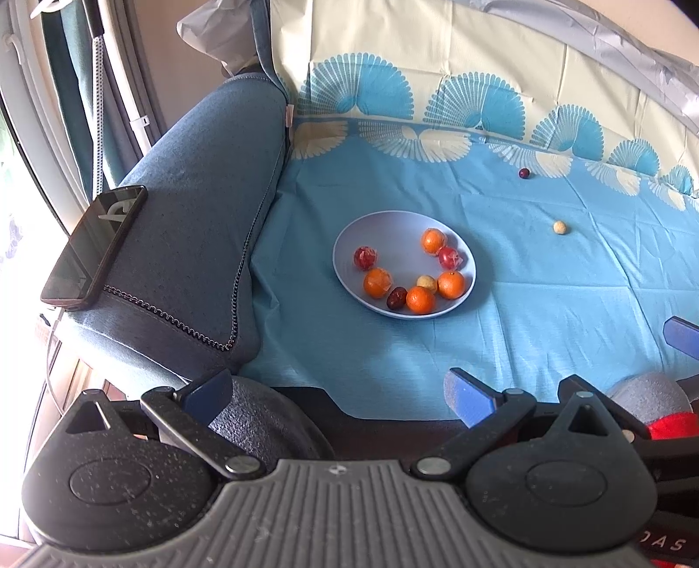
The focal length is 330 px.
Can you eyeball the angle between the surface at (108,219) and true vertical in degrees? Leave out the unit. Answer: 85
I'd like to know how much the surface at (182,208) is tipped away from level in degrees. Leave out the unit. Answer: 37
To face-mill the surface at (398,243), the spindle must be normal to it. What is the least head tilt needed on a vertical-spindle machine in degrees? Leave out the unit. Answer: 7
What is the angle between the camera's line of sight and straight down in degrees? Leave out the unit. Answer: 39
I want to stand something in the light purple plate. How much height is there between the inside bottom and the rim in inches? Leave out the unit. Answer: 0.8
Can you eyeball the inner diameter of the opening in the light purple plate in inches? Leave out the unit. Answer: 7.1
